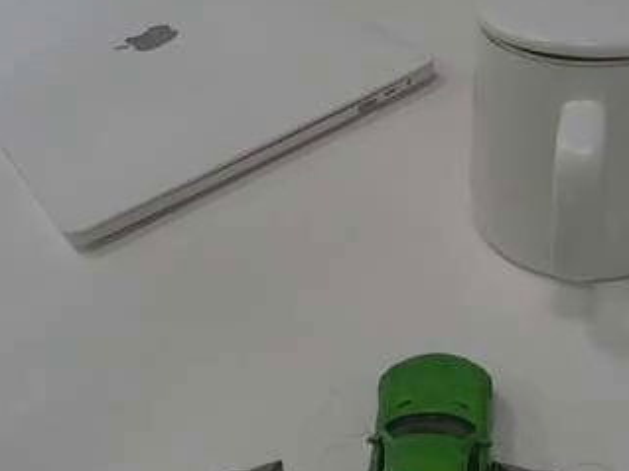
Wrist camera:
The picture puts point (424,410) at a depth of 0.23 metres.
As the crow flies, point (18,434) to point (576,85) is 0.22 metres.
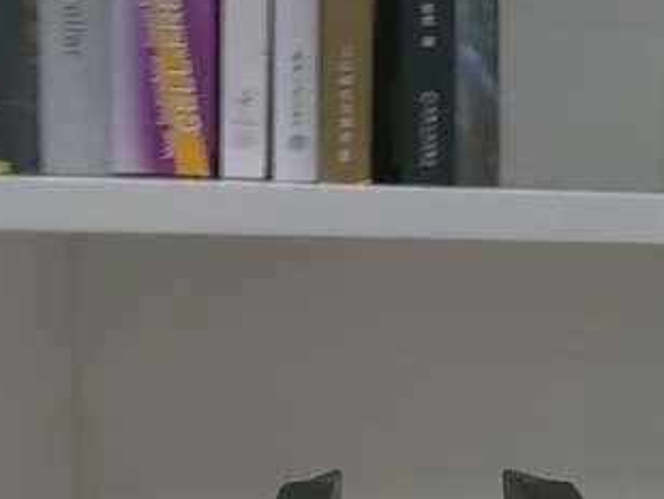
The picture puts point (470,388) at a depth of 0.55 metres.
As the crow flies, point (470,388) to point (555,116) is 0.18 metres.
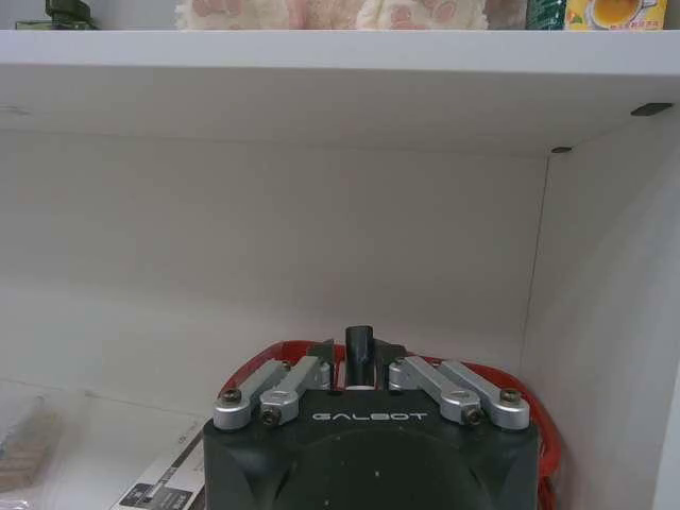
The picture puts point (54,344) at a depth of 0.51 metres.
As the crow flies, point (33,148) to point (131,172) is 0.13 metres.
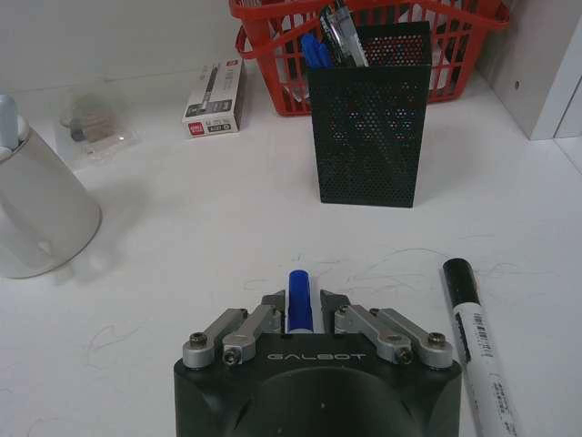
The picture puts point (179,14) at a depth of 0.46 metres.
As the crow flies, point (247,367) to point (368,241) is 0.15 metres.
